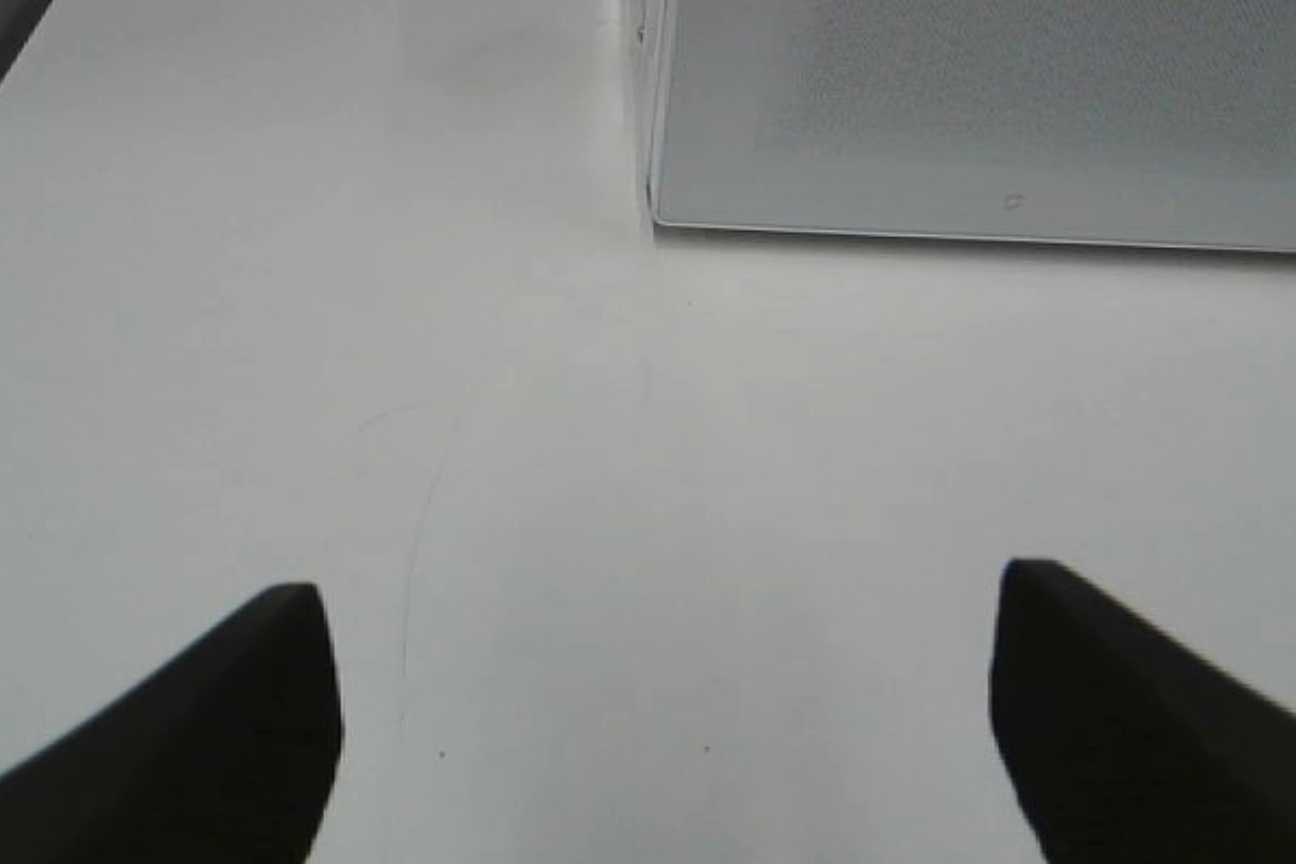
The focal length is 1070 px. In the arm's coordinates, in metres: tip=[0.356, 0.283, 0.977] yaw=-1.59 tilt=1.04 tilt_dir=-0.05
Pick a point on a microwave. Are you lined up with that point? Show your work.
Microwave: at (999, 83)
Going straight down, the gripper lands: below the image
Offset right in the image ≈ 0.157 m
Offset up in the image ≈ 0.347 m
Image right, in the arm's axes = (cos(yaw), sin(yaw)) = (cos(-1.59), sin(-1.59)) = (-0.019, -1.000)
Image up, in the arm's axes = (-sin(yaw), cos(yaw)) = (1.000, -0.019)
Move = offset right × image right + offset up × image up = 0.157 × (-0.019, -1.000) + 0.347 × (1.000, -0.019) = (0.344, -0.164) m
Target = tip + move = (0.356, 0.283) + (0.344, -0.164) = (0.700, 0.119) m
Length of the move = √(0.344² + (-0.164)²) = 0.381 m
Lined up (within 0.02 m)? 0.381 ≥ 0.02, so no
